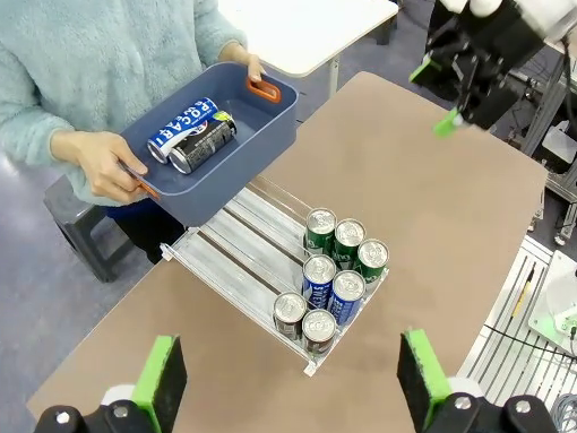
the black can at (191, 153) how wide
5 cm
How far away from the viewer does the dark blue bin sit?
56 cm
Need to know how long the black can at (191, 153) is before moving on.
12 cm
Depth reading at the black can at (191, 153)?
64 cm
